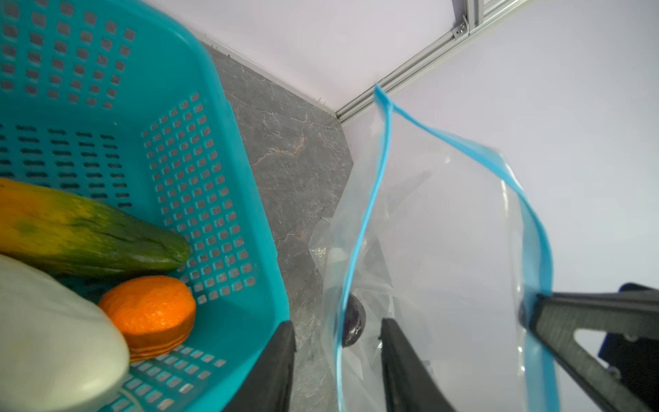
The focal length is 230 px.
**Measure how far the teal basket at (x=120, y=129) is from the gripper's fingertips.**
Approximately 0.268m

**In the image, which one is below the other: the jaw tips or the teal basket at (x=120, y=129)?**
The jaw tips

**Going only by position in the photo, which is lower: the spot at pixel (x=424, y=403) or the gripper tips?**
The spot at pixel (x=424, y=403)

